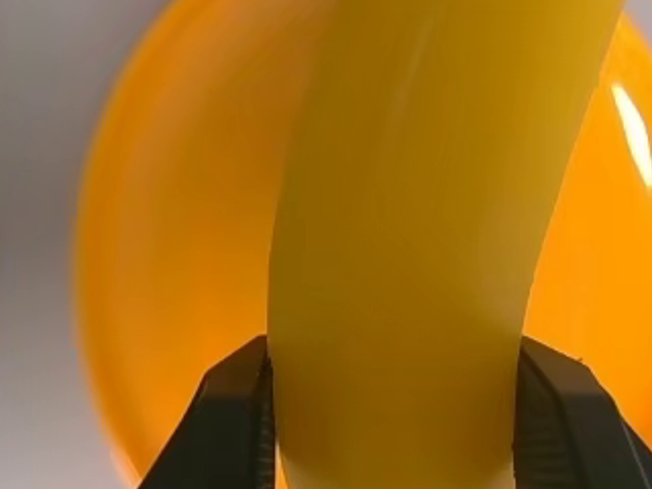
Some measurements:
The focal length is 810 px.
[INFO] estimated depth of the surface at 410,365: 10.8 cm.
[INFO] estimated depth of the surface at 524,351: 11.7 cm.
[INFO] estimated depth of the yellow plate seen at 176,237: 20.3 cm.
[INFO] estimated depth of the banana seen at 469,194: 10.2 cm.
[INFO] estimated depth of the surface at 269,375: 11.5 cm.
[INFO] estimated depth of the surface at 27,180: 19.6 cm.
